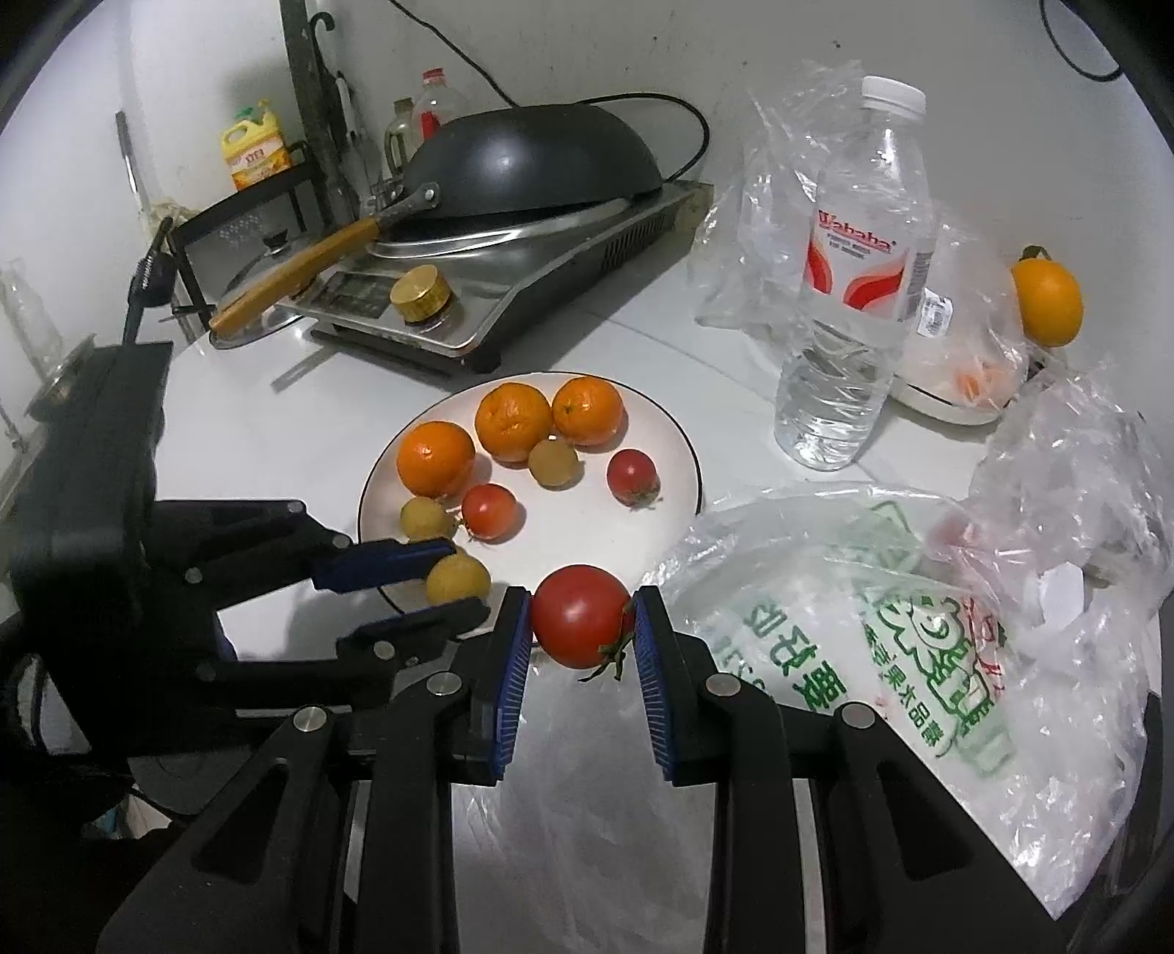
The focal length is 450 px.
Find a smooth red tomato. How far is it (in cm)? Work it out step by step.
Pixel: (633, 481)
Opposite edges: (623, 449), (641, 505)
Apparent size = sqrt((641 - 623)^2 + (505 - 449)^2) = 59 px
Actual size ≈ 3.0 cm
Depth = focal length * actual size / apparent size = 450 * 3.0 / 59 = 22.9 cm
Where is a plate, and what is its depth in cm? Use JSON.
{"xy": [572, 525], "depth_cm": 23.3}
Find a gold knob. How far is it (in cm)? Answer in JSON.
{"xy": [422, 293], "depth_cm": 25.5}
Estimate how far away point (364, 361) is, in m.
0.38
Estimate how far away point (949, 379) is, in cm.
23.5
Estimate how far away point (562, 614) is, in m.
0.11
